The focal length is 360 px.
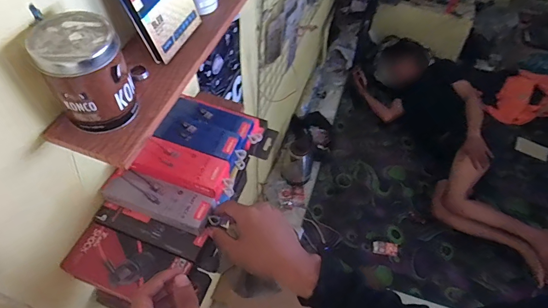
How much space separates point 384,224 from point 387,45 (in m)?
1.195

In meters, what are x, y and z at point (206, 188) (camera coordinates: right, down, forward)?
(-0.093, 0.048, 0.494)

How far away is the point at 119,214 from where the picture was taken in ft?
1.650

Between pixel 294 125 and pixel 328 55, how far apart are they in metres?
0.630

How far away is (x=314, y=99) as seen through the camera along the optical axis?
213.1 cm

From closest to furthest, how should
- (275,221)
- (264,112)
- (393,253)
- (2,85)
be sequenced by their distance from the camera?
(2,85) → (275,221) → (264,112) → (393,253)

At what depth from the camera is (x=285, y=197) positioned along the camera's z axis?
68.96 inches

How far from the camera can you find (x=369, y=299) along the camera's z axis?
45.3 centimetres

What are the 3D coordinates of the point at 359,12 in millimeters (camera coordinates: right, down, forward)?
(541, -899, 2331)

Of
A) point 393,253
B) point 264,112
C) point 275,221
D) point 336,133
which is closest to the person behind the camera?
point 275,221

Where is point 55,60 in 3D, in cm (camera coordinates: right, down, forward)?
(-18.9, -8.1, 31.4)

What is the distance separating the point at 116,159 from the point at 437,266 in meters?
1.573

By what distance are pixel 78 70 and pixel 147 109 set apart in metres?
0.089

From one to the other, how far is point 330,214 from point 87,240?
1.326 metres

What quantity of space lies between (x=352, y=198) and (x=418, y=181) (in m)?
0.390

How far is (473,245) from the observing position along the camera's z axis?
1.640m

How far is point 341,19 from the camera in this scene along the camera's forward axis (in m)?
2.402

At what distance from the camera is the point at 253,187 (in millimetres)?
1489

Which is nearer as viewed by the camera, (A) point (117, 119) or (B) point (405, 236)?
(A) point (117, 119)

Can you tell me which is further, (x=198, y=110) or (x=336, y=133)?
(x=336, y=133)

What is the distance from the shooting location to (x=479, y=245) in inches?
64.54

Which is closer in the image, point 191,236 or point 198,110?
point 191,236

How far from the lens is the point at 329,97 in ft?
7.247
